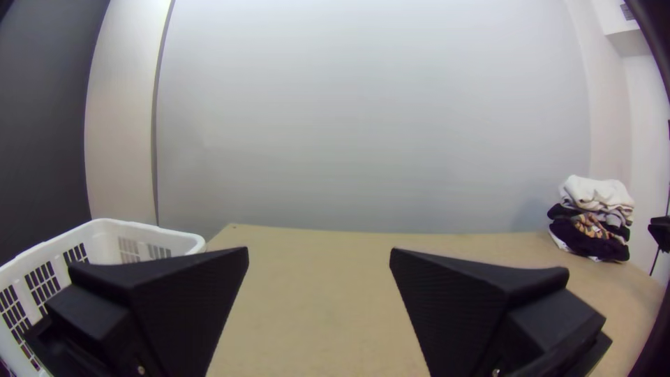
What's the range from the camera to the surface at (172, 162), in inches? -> 27.3 inches
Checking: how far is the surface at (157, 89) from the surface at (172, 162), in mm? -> 270 millimetres
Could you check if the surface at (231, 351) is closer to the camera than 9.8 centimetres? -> No
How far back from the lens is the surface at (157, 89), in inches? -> 25.0 inches
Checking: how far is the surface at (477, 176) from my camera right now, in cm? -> 63.7 centimetres
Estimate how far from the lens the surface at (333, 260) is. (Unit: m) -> 0.379 metres
